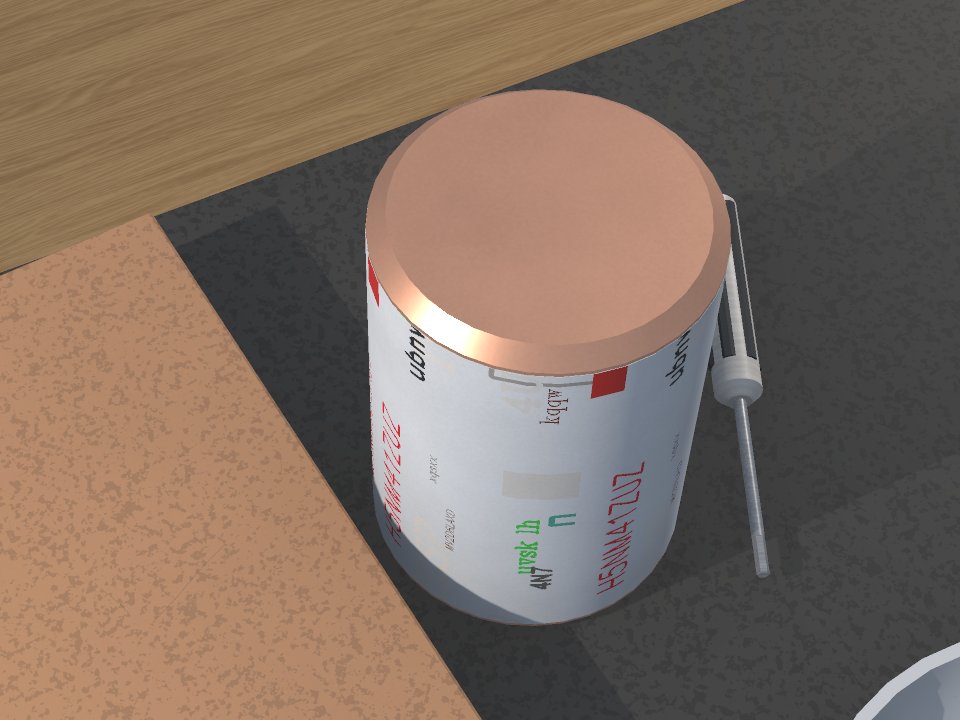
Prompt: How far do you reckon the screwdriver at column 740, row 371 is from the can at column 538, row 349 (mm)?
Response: 129 millimeters

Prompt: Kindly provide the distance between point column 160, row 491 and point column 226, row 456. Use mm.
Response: 17 millimeters

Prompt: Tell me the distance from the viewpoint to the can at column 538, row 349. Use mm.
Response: 393 millimeters

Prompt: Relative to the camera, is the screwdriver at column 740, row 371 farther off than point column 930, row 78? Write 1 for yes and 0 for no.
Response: 0

